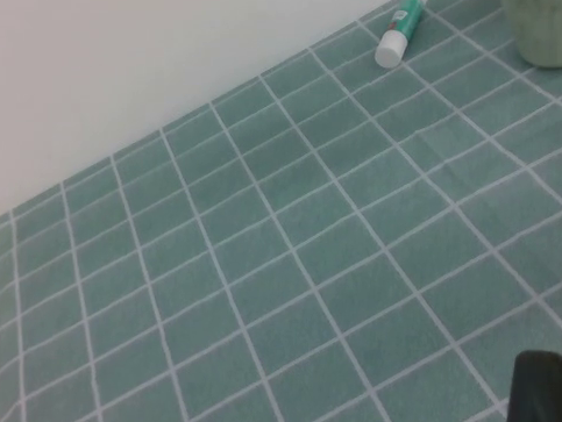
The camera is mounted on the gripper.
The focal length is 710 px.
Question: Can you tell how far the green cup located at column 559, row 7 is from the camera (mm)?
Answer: approx. 434 millimetres

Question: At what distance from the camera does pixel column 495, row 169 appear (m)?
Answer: approx. 0.434 metres

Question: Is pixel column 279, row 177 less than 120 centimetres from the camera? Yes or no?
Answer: yes

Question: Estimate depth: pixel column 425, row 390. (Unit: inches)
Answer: approx. 13.7 inches

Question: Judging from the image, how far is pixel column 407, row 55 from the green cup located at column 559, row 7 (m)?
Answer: approx. 0.140 metres

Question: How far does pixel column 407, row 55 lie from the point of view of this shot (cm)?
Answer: approx. 55.5 centimetres

